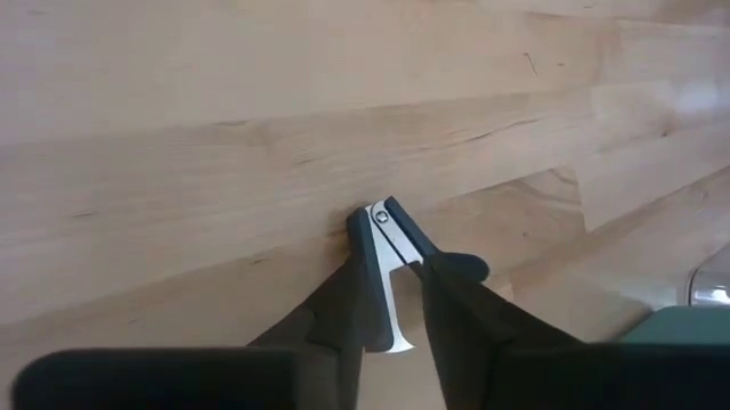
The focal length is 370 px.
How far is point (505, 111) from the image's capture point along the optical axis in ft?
0.684

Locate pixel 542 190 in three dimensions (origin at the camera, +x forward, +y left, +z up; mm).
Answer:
(221, -109, 10)

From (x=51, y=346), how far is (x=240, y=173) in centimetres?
7.3

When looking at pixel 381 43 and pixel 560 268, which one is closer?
pixel 381 43

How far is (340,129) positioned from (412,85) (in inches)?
1.82

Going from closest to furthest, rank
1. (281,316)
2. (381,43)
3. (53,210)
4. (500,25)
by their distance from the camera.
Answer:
(53,210)
(281,316)
(381,43)
(500,25)

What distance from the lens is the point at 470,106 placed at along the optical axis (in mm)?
194

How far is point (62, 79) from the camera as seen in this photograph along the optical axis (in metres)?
0.107

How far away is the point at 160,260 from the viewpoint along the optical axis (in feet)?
0.385

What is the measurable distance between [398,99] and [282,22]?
0.195 ft

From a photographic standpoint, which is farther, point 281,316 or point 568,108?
point 568,108

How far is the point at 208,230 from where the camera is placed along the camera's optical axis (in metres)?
0.125

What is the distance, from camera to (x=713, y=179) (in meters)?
0.365

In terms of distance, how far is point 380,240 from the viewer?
0.141 m

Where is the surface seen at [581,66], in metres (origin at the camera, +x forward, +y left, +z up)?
(0.251, -0.151, 0.097)

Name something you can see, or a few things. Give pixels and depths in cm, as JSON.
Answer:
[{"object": "staple remover", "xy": [388, 256], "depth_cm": 14.0}]

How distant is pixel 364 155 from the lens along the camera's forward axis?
0.521 feet
